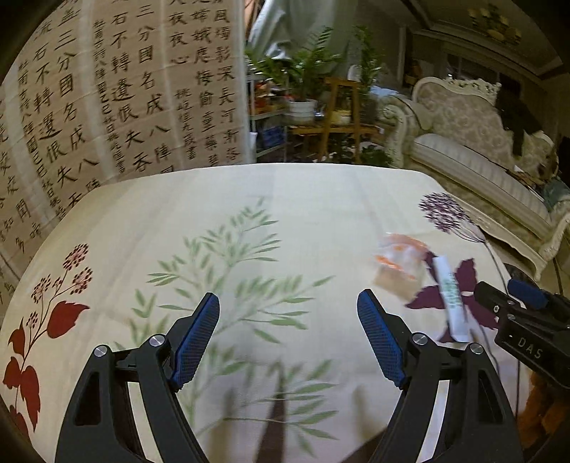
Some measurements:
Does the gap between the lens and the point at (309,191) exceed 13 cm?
Yep.

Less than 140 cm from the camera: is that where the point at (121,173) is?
Yep.

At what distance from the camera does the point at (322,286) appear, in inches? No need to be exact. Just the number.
7

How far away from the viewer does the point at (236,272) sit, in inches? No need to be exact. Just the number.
8

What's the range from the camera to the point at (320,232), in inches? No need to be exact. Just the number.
9

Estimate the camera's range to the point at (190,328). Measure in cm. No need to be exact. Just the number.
8

